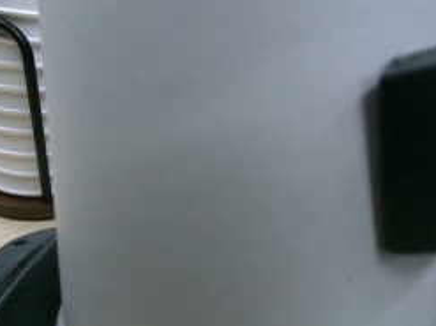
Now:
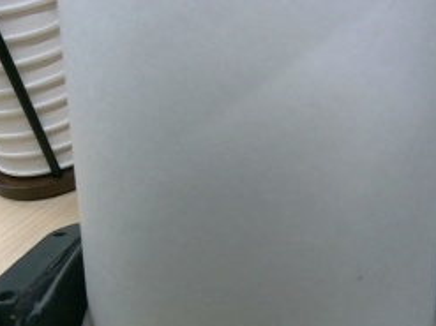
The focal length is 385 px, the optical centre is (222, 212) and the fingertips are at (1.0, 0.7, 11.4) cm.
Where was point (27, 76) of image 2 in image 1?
[44, 103]
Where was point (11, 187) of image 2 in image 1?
out of view
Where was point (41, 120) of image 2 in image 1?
[47, 146]
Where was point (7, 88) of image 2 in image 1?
[24, 110]
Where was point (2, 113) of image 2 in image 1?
[11, 131]
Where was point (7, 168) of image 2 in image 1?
out of view
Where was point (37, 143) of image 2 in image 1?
[37, 166]
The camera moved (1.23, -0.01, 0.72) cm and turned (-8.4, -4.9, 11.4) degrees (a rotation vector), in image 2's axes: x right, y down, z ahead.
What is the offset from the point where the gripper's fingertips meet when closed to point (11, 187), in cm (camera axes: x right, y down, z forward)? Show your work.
In image 1: out of view, so can't triangulate
Depth by eye ≈ 26.5 cm
Right of the camera ≈ -14.7 cm
Down from the camera ≈ -1.7 cm
Offset = (right, down, depth) - fingertips = (-14.7, -1.7, 26.5) - (1.0, 0.7, 11.4) = (-15.7, -2.4, 15.1) cm
Would the fingertips close on that exact spot? no
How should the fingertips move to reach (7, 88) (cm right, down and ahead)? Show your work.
In image 1: (24, 110)
Lens distortion: small
With the camera's turn undone = (24, 110) rotated by (8.4, 4.9, -11.4) degrees = (35, 92)
Disparity in x = 35 - 7 = 28 px
Pixels from centre = 35 - 222 = -187 px
Depth = (focal length × move right - pixels from centre × move ahead) / disparity = (385 × 1.23 - (-187) × 0.72) / 28 = (473.55 - (-134.64)) / 28 = 608.19 / 28 = 21.7 cm
Right of the camera = (x - centre x) × depth / focal length = (7 - 222) × 21.7 / 385 = -12.1 cm
Down from the camera = (y - centre y) × depth / focal length = (88 - 212) × 21.7 / 385 = -7.0 cm
Offset = (right, down, depth) - fingertips = (-12.1, -7.0, 21.7) - (1.0, 0.7, 11.4) = (-13.1, -7.7, 10.3) cm
Would the fingertips close on that exact spot? no
